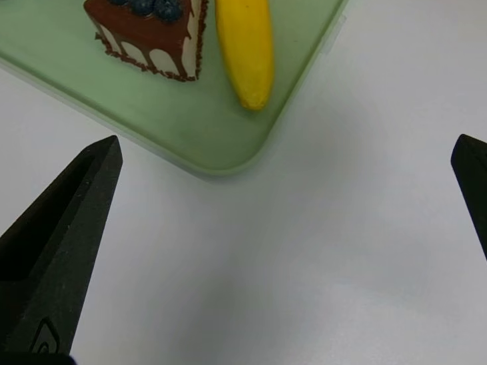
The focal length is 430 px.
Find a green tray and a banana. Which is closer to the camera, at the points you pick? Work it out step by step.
Green tray: at (186, 119), depth ≈ 28.6 cm
Banana: at (242, 16), depth ≈ 25.6 cm
Depths: 25.6 < 28.6
Closer to the camera: banana
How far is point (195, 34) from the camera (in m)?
0.272
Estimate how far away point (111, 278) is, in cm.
27.4
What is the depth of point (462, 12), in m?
0.289
